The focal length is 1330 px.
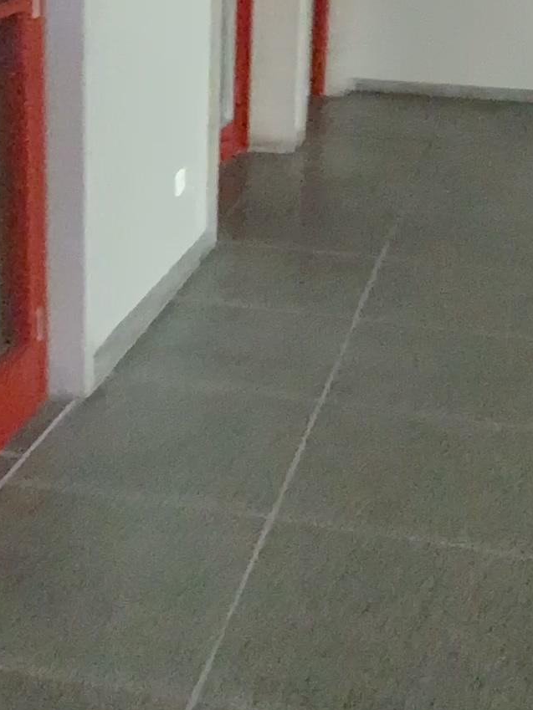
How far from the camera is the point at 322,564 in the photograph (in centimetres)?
294

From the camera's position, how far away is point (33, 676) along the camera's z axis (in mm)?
2537

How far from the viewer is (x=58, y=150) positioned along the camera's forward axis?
11.2 ft

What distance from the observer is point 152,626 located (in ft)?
8.86

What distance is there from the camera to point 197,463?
3354 millimetres

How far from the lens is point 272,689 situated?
2.53 m

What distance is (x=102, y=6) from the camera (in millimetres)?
3573

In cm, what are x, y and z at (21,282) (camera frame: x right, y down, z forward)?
(-63, -19, 343)

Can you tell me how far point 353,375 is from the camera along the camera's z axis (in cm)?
391

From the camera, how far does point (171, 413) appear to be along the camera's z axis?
3625 mm

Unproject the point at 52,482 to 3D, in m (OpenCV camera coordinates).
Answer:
(-0.51, 0.30, 3.24)
